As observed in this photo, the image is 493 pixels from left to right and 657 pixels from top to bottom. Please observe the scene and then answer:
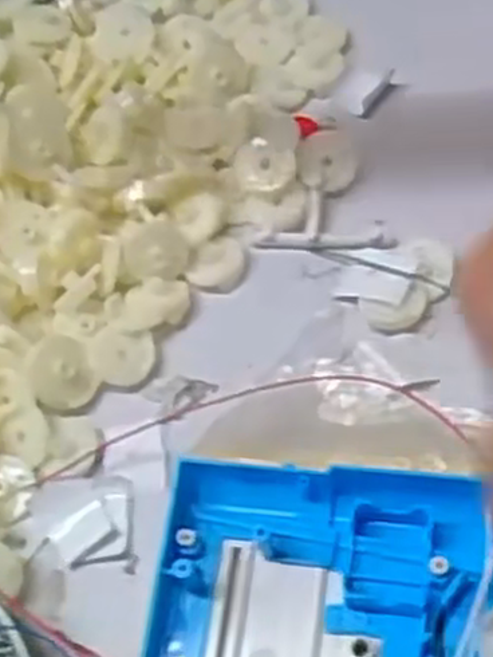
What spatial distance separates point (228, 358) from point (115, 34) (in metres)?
0.153

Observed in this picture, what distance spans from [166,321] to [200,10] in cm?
15.4

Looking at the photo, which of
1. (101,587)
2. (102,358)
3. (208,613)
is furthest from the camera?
(102,358)

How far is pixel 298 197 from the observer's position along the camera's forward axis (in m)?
0.380

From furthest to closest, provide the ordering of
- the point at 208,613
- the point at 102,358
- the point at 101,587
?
the point at 102,358 > the point at 101,587 > the point at 208,613

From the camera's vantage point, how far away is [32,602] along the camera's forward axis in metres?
0.326

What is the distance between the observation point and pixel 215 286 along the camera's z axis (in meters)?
0.371

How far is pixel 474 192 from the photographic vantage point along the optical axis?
1.228ft

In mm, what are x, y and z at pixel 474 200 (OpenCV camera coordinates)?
(83, -46, 372)

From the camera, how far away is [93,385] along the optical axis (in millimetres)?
353

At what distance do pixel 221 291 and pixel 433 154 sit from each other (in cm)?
9.7

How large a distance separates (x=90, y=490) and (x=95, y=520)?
0.011m

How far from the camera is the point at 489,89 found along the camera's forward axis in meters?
0.403

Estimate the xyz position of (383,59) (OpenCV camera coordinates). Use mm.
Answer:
(56, -108, 419)

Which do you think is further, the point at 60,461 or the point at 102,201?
the point at 102,201

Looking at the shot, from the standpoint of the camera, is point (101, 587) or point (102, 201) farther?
point (102, 201)

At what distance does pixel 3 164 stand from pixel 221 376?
0.117 m

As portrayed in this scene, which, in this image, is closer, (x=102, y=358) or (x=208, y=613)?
(x=208, y=613)

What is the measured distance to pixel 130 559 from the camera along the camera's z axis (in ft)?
1.067

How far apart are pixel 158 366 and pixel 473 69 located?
0.175m

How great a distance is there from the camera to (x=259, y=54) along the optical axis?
42.2 centimetres

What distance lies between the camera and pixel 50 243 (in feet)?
1.245

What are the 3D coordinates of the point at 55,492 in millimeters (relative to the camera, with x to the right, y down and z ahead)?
(-65, 56, 339)
